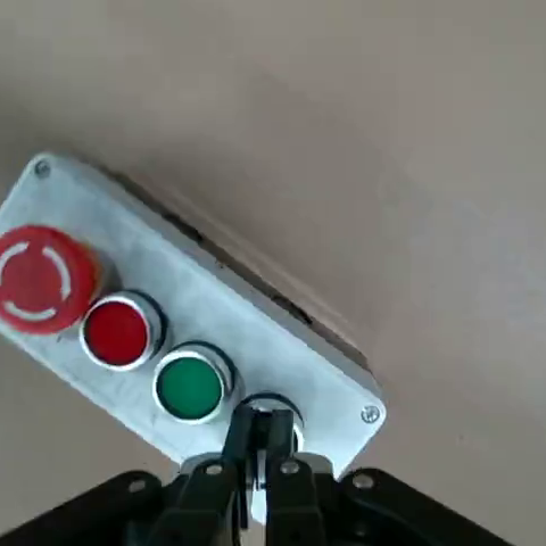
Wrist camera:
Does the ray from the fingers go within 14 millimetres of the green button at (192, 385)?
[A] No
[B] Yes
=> A
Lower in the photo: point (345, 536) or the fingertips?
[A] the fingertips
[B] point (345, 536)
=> B
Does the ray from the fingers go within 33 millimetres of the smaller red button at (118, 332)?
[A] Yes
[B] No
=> B
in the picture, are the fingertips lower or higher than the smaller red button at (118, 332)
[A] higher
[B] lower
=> B
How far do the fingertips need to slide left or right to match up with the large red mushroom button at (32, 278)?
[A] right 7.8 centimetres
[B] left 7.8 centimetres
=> B
